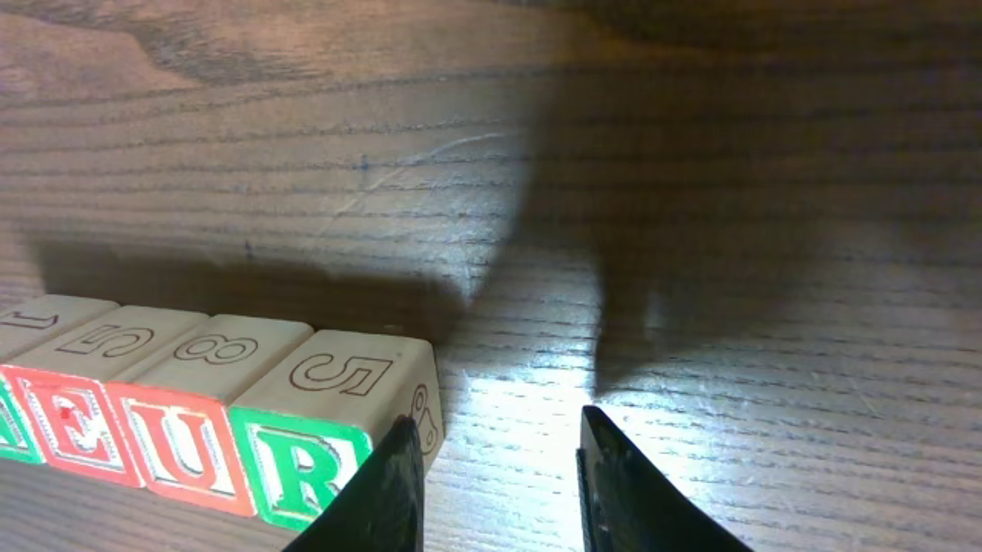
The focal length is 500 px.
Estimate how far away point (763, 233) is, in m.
0.083
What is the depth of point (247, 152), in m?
0.105
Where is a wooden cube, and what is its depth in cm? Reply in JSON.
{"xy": [59, 373], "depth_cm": 10.0}
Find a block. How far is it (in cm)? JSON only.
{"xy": [322, 407], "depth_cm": 8.7}
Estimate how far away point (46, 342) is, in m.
0.112
